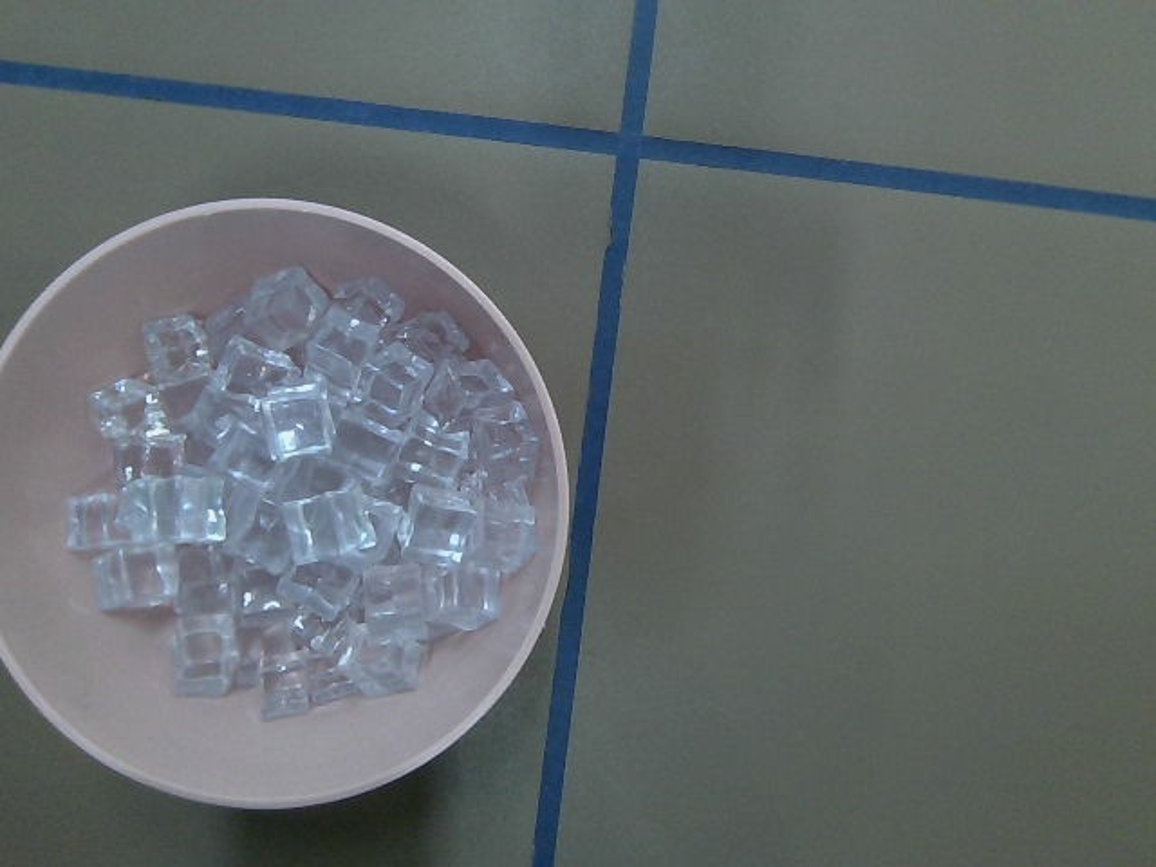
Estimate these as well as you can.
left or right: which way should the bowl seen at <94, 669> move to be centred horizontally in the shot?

right

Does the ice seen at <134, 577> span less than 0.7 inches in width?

Nope.

